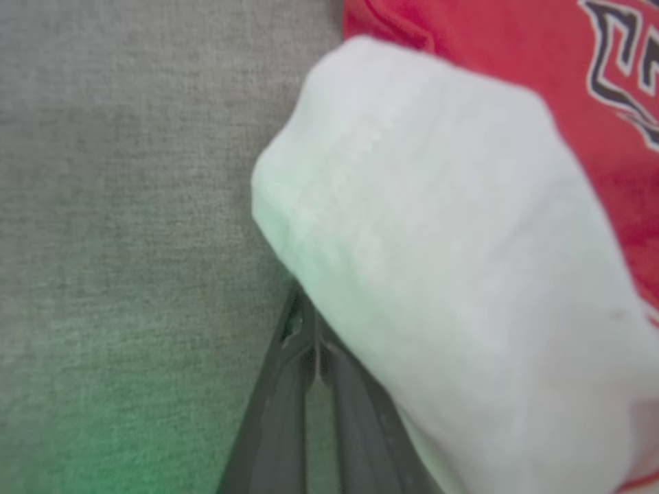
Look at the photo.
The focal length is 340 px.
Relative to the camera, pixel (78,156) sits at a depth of 7.8 cm.
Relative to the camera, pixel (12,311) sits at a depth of 7.4 cm.
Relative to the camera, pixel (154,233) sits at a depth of 8.1 cm.
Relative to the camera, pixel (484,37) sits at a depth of 10.6 cm.
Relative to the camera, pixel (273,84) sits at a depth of 8.9 cm.
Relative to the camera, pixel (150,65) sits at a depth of 8.3 cm.
